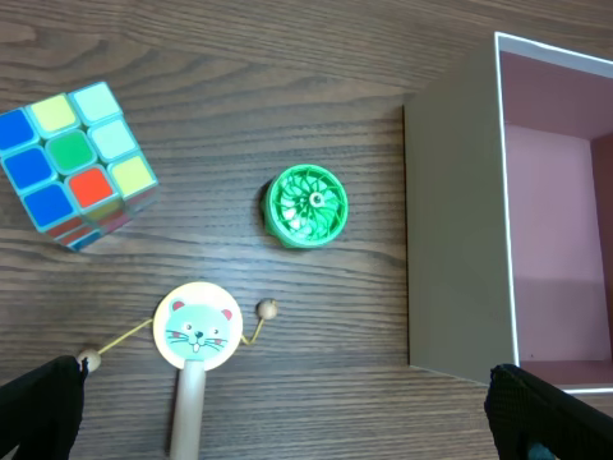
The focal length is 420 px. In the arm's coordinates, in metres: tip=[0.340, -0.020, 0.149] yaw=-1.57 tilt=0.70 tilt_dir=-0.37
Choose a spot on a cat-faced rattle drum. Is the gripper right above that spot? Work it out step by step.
Cat-faced rattle drum: at (198, 331)
Where the gripper would land: (209, 336)
Error right in the image ≈ -0.006 m
Error up in the image ≈ 0.002 m
Image right, in the arm's axes = (cos(yaw), sin(yaw)) = (cos(-1.57), sin(-1.57)) = (0.001, -1.000)
Image up, in the arm's axes = (-sin(yaw), cos(yaw)) = (1.000, 0.001)
Move = error right · image right + error up · image up = -0.006 · (0.001, -1.000) + 0.002 · (1.000, 0.001) = (0.002, 0.006) m
Goal = tip + move = (0.340, -0.020) + (0.002, 0.006) = (0.342, -0.014) m
Length of the move = √(0.002² + 0.006²) = 0.006 m
Lined up (within 0.02 m)? 0.006 < 0.02, so yes
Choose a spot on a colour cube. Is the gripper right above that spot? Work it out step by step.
Colour cube: at (73, 164)
Where the gripper would land: (209, 336)
Error right in the image ≈ -0.070 m
Error up in the image ≈ 0.078 m
Image right, in the arm's axes = (cos(yaw), sin(yaw)) = (cos(-1.57), sin(-1.57)) = (0.001, -1.000)
Image up, in the arm's axes = (-sin(yaw), cos(yaw)) = (1.000, 0.001)
Move = error right · image right + error up · image up = -0.070 · (0.001, -1.000) + 0.078 · (1.000, 0.001) = (0.078, 0.070) m
Goal = tip + move = (0.340, -0.020) + (0.078, 0.070) = (0.418, 0.050) m
Length of the move = √(0.078² + 0.070²) = 0.105 m
Lined up (within 0.02 m)? 0.105 ≥ 0.02, so no
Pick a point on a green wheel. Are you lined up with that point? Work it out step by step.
Green wheel: at (308, 206)
Where the gripper would land: (209, 336)
Error right in the image ≈ 0.054 m
Error up in the image ≈ 0.077 m
Image right, in the arm's axes = (cos(yaw), sin(yaw)) = (cos(-1.57), sin(-1.57)) = (0.001, -1.000)
Image up, in the arm's axes = (-sin(yaw), cos(yaw)) = (1.000, 0.001)
Move = error right · image right + error up · image up = 0.054 · (0.001, -1.000) + 0.077 · (1.000, 0.001) = (0.077, -0.054) m
Goal = tip + move = (0.340, -0.020) + (0.077, -0.054) = (0.417, -0.074) m
Length of the move = √(0.077² + (-0.054)²) = 0.094 m
Lined up (within 0.02 m)? 0.094 ≥ 0.02, so no
